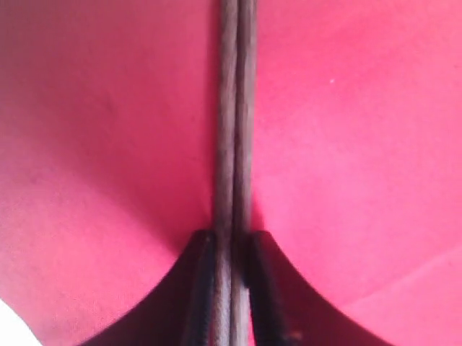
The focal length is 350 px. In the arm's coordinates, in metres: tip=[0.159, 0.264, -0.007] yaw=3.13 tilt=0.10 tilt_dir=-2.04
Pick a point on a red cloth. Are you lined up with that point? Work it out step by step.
Red cloth: at (108, 84)
Spot straight below the gripper: (227, 250)
Offset right in the picture ≈ -0.037 m
Offset up in the picture ≈ 0.055 m
Picture right, in the arm's axes = (cos(yaw), sin(yaw)) = (cos(3.13), sin(3.13)) = (-1.000, 0.012)
Picture up, in the arm's axes = (-sin(yaw), cos(yaw)) = (-0.012, -1.000)
Move = offset right * picture right + offset up * picture up = -0.037 * (-1.000, 0.012) + 0.055 * (-0.012, -1.000) = (0.036, -0.055) m
Target = tip + move = (0.159, 0.264) + (0.036, -0.055) = (0.195, 0.209) m
Distance to move = sqrt(0.036^2 + (-0.055)^2) = 0.066 m
Lined up (within 0.02 m)? 0.066 >= 0.02, so no
